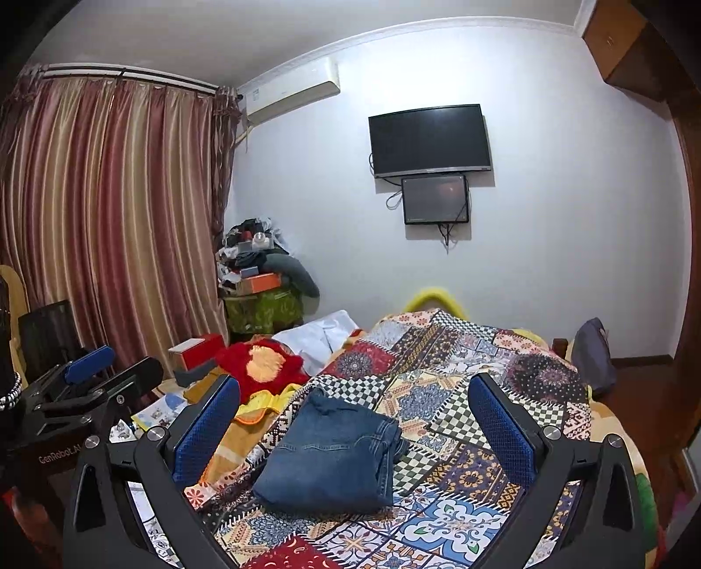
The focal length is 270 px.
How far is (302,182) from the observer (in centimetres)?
192.7

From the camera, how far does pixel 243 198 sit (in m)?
2.21

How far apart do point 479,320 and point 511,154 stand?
3.612ft

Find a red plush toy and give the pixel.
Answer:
(259, 368)

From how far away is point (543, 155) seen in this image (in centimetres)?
118.8

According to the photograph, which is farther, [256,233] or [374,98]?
[256,233]

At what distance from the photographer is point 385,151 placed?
155.7 centimetres

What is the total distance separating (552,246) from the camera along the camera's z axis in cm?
131.8

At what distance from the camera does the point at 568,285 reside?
1315mm

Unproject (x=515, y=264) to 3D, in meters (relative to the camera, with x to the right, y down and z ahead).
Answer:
(1.003, -0.192, 1.453)

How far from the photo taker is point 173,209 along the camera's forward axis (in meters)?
1.60

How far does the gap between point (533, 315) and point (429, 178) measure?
3.622 feet

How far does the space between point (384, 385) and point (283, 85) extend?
225.0cm

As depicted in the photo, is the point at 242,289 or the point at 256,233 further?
the point at 256,233

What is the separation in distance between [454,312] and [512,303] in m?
0.40

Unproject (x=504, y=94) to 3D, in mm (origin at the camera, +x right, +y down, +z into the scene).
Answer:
(967, -1294, 1168)

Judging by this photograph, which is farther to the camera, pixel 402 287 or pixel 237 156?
pixel 237 156

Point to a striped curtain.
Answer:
(110, 219)

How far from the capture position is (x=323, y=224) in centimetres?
194.1
